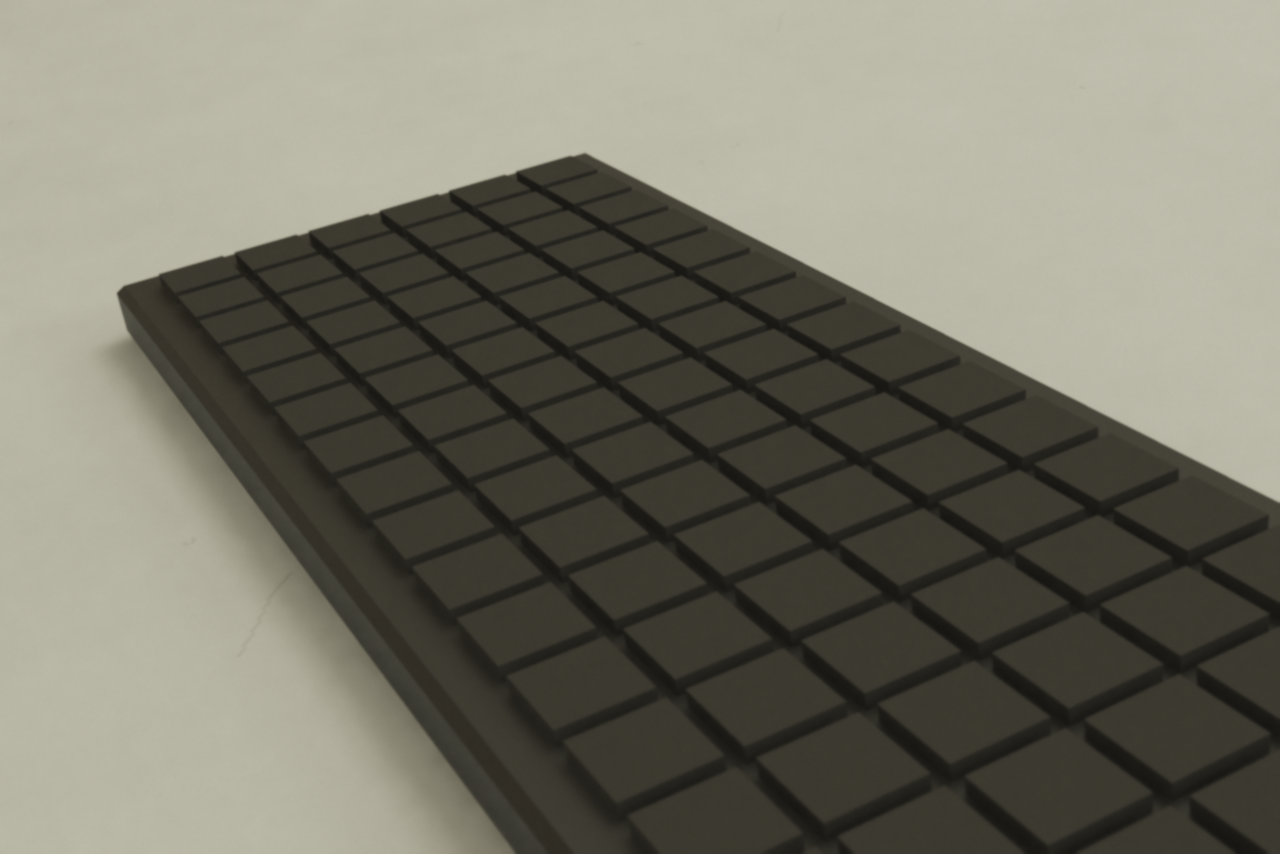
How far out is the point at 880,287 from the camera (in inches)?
15.85

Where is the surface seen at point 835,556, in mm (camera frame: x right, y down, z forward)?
(31, 20, 276)

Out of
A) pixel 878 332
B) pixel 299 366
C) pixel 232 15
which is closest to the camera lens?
pixel 878 332

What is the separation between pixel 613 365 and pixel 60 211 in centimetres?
26.3

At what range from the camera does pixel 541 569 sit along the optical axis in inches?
11.17

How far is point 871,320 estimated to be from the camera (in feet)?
1.135

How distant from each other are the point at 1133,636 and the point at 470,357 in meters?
0.157

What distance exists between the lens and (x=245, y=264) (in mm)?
423

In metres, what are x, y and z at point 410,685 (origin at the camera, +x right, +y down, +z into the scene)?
(-0.035, 0.039, 0.268)

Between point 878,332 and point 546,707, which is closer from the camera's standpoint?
point 546,707

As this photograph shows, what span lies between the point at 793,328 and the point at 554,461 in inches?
2.52

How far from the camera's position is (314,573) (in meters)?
0.310

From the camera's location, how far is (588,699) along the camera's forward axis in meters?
0.245

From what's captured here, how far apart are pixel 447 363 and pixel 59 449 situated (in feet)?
0.306

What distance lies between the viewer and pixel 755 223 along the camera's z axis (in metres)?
0.449

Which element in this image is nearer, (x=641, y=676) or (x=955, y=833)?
(x=955, y=833)

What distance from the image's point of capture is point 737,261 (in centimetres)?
38.2

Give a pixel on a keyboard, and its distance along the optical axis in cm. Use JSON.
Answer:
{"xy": [732, 538], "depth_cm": 27.9}
